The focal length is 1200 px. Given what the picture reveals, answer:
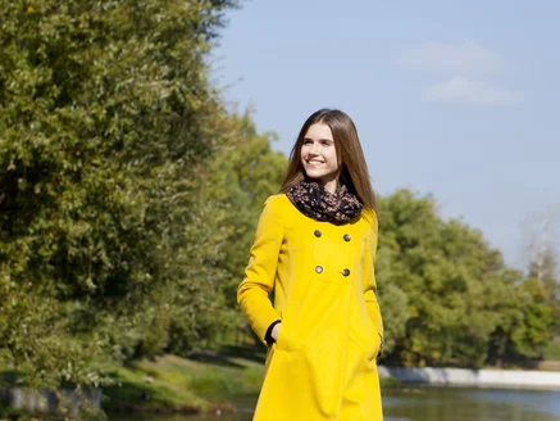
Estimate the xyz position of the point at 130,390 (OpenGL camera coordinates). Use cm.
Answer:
(-435, -522, -3462)

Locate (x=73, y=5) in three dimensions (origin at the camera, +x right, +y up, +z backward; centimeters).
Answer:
(-304, 301, -1760)

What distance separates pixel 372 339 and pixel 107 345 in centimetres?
1578

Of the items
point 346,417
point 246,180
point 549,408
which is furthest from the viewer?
point 246,180

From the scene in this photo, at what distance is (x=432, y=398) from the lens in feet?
164

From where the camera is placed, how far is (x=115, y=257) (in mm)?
19302

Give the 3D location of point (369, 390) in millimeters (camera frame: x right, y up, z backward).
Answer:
(398, -799, -5317)

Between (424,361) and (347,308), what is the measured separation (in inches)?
2649

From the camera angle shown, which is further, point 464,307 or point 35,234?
point 464,307

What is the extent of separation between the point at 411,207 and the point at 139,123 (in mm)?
54369

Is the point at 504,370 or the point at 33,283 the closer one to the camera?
the point at 33,283

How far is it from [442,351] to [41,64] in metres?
58.2

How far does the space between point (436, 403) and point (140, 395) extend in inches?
600

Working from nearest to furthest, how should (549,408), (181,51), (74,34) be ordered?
(74,34) → (181,51) → (549,408)

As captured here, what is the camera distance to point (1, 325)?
645 inches

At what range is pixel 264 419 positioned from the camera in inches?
207

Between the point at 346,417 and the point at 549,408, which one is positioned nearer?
the point at 346,417

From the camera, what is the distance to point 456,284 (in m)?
72.4

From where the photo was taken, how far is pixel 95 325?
21114 mm

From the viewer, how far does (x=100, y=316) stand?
2107cm

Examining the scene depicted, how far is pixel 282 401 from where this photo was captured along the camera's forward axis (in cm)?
527

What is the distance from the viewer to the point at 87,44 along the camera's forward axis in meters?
17.7

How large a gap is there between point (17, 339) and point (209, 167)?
37.2 feet
